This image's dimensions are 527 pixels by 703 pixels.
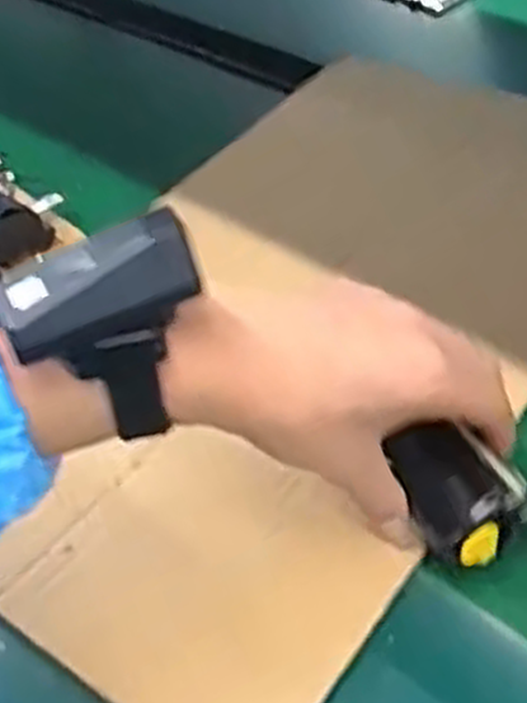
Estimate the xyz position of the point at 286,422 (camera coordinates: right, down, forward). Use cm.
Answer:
(0.9, 2.7, 39.7)

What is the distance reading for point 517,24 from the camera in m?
0.858

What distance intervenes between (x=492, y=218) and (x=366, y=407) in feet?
0.867

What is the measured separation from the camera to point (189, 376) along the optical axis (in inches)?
14.82

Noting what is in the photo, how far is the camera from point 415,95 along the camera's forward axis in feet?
2.403

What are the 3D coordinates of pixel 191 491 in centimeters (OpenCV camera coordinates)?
(-3.6, 6.8, 51.7)

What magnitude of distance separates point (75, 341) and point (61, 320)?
0.034ft

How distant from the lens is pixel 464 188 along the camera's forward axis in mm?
634

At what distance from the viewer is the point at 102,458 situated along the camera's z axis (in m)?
0.519

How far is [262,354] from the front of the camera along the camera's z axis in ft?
1.255

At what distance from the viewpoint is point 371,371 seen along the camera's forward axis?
1.295 feet

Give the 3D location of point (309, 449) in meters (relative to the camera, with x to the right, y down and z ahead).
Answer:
(0.019, 0.038, 0.411)

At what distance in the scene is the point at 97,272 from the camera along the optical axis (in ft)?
1.123

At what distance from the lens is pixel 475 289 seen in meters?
0.574

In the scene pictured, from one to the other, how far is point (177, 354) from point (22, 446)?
0.064m
